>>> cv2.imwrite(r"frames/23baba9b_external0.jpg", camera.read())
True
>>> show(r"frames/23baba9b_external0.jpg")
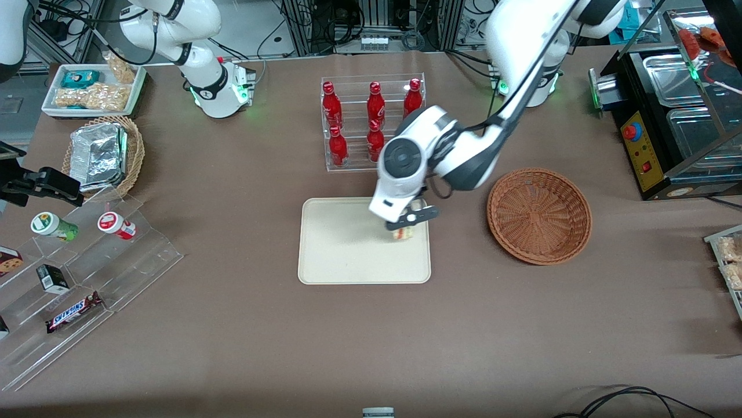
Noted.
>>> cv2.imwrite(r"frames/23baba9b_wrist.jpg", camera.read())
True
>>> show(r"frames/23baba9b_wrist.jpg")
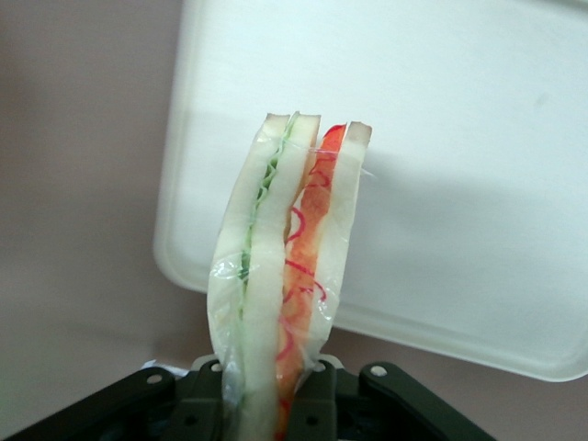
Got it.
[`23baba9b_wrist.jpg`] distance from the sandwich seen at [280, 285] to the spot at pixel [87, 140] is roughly 24.4 centimetres
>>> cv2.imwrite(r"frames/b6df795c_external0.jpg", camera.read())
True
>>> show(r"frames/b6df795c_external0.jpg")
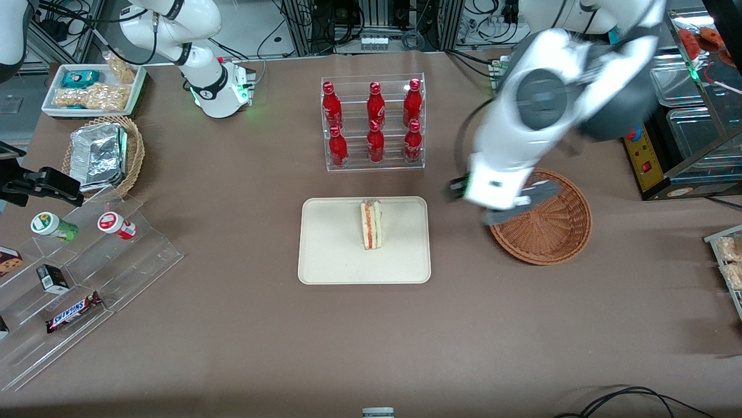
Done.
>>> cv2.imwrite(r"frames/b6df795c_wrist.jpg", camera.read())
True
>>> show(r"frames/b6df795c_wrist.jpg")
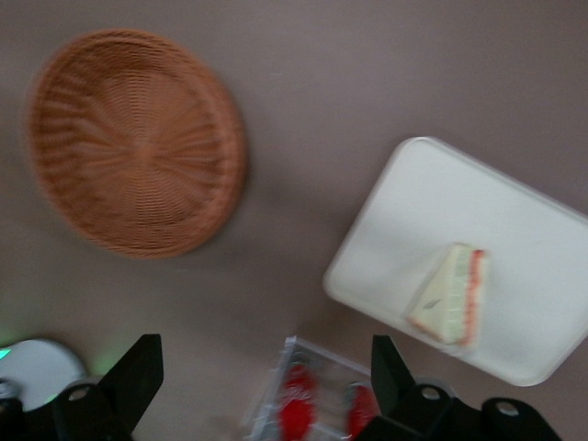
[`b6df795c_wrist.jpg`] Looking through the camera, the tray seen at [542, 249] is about 49.4 centimetres away.
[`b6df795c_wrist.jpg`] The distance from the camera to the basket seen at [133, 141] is 49.9 centimetres.
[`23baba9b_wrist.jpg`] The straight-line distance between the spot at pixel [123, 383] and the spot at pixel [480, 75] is 26.2 centimetres.
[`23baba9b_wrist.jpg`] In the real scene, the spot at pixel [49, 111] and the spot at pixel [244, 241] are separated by 24.9 centimetres, point to point.
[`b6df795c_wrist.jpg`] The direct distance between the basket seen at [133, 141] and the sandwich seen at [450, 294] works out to 48.1 centimetres.
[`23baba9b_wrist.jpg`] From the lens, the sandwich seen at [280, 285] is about 10.5 centimetres away.
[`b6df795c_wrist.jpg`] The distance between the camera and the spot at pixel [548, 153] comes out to 45.9 centimetres.
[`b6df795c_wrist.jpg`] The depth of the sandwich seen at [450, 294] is 46.9 centimetres.
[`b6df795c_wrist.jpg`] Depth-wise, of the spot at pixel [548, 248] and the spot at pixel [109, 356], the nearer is the spot at pixel [548, 248].
